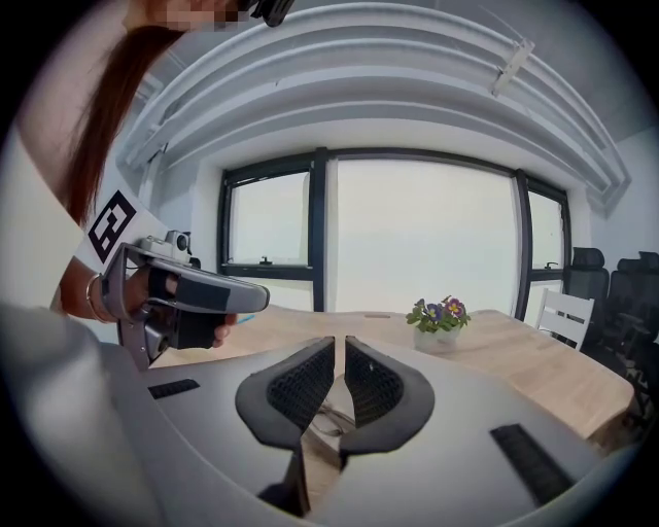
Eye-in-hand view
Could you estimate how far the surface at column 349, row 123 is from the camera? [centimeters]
Around 71.5 centimeters.
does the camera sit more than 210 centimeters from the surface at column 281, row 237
No.
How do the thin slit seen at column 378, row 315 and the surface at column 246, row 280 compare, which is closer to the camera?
the thin slit seen at column 378, row 315
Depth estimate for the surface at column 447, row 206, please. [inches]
Roughly 37.1 inches from the viewpoint.
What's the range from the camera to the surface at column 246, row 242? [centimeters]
Close to 120.1 centimeters.
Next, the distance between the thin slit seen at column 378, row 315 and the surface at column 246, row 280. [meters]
approx 1.046 meters
